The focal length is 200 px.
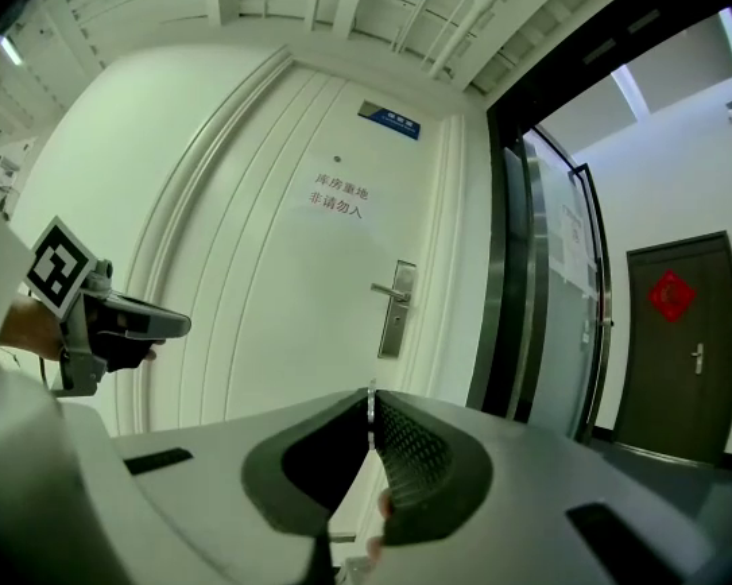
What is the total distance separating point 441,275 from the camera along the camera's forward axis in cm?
68.8

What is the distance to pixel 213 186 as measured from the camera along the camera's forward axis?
21.60 inches

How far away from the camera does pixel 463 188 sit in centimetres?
76.5

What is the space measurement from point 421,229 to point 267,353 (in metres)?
0.677

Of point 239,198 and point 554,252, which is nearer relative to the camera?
point 239,198

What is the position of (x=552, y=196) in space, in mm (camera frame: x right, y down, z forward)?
(915, -484, 736)

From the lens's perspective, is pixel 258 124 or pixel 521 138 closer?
pixel 258 124

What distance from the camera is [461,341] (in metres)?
0.711

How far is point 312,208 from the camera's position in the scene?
25.00 inches

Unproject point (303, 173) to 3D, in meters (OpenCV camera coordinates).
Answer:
(-0.217, -0.415, 0.638)

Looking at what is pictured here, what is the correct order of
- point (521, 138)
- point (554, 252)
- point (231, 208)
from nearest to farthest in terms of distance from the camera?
point (231, 208)
point (554, 252)
point (521, 138)

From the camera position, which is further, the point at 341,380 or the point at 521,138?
the point at 521,138

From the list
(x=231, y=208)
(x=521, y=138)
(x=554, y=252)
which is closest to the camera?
(x=231, y=208)

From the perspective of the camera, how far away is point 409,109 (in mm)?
803

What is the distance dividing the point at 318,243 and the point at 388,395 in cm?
59.7

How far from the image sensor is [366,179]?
69.8cm

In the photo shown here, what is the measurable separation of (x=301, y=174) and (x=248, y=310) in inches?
19.00

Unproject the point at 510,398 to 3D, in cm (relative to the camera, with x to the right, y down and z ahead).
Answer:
(49.2, 36.3, 56.0)

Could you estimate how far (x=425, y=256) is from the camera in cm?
71.6

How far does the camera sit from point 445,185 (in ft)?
2.470

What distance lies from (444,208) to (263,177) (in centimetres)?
66.8

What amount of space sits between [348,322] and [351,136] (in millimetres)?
721

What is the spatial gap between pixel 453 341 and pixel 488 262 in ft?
1.241
